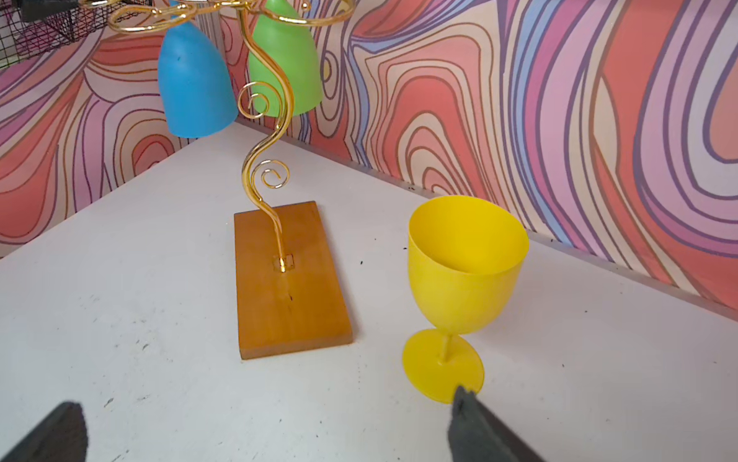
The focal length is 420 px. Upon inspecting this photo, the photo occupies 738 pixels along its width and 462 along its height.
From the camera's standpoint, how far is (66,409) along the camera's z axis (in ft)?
0.264

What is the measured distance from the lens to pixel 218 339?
456mm

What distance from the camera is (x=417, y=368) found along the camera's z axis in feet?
1.488

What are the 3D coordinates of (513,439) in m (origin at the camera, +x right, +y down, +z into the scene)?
(0.024, 0.035, 0.089)

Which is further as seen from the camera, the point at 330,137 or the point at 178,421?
the point at 330,137

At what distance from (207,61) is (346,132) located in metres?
0.356

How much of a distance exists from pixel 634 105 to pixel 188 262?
0.537 meters

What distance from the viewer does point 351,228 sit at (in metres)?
0.596

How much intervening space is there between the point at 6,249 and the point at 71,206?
12.0cm

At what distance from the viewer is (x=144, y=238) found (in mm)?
559

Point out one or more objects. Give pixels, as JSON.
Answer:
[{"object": "yellow glass", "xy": [466, 259]}, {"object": "wine glass rack", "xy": [292, 290]}]

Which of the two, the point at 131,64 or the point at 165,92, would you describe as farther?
the point at 131,64

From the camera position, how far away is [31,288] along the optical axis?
482mm

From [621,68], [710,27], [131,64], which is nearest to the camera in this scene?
[710,27]

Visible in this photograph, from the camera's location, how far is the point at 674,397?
18.26 inches

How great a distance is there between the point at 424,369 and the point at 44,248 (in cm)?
54.6

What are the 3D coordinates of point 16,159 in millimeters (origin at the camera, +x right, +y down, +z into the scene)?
(-551, -101, 535)

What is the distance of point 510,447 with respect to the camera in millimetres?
87
